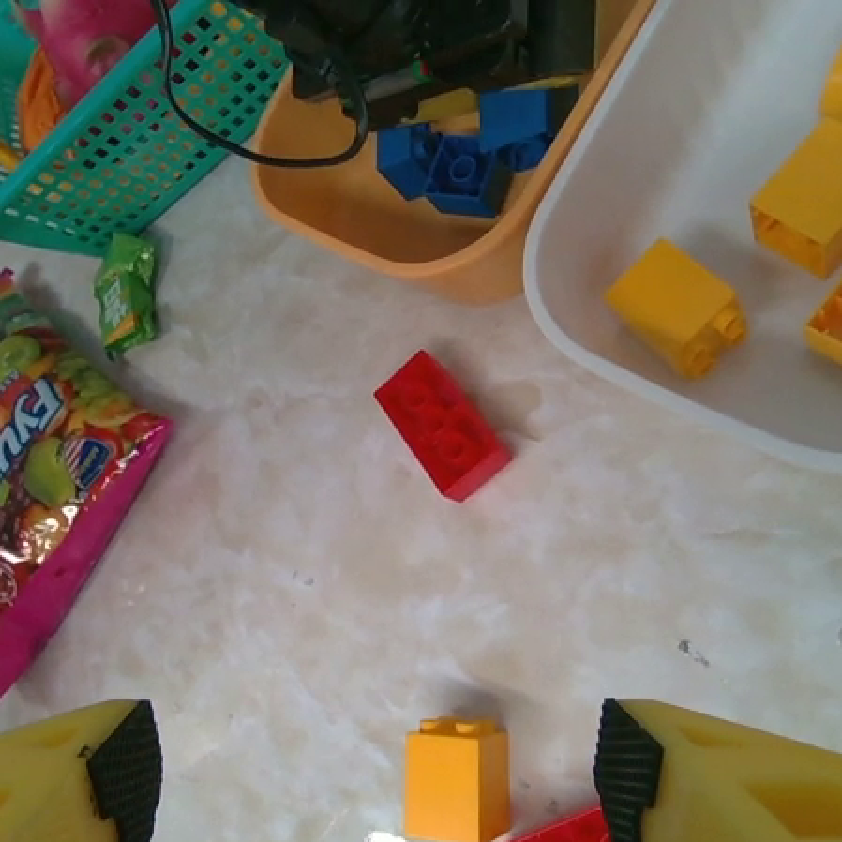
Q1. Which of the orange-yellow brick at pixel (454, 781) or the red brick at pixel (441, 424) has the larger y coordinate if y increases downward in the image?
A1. the orange-yellow brick

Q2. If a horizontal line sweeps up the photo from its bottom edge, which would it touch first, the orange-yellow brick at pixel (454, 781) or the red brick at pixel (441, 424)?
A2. the orange-yellow brick

